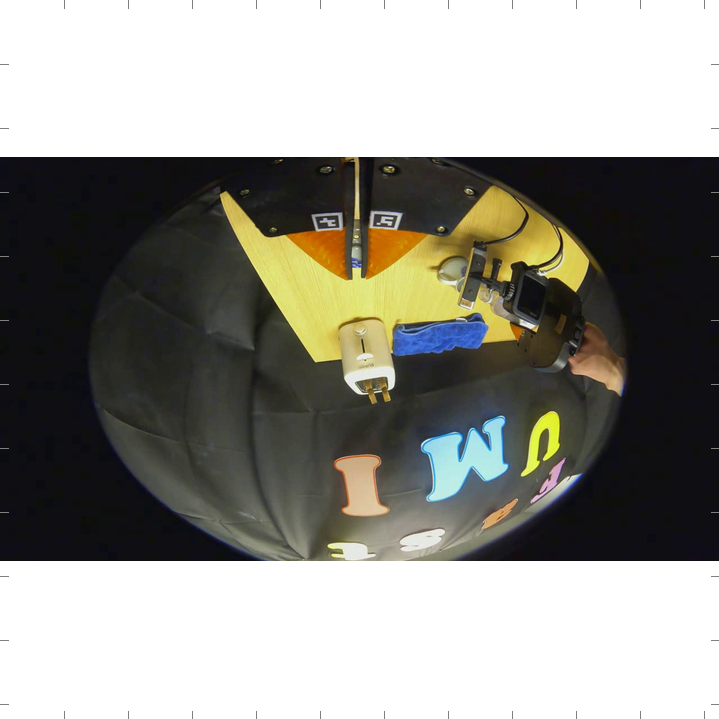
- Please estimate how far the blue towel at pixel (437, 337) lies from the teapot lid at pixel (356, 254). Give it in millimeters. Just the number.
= 489
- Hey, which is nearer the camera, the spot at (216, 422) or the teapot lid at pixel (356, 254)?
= teapot lid at pixel (356, 254)
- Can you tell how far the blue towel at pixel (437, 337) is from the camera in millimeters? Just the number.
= 522
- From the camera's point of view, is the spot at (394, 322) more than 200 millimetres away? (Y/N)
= Y.
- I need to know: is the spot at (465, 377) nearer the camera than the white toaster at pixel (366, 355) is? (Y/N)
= N.
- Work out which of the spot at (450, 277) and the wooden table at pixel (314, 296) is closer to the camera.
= spot at (450, 277)
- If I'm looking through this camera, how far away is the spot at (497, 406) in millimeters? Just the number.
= 505
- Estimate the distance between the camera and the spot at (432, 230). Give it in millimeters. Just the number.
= 62
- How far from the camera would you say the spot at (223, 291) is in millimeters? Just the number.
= 441
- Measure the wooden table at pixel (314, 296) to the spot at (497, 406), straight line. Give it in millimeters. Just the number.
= 737
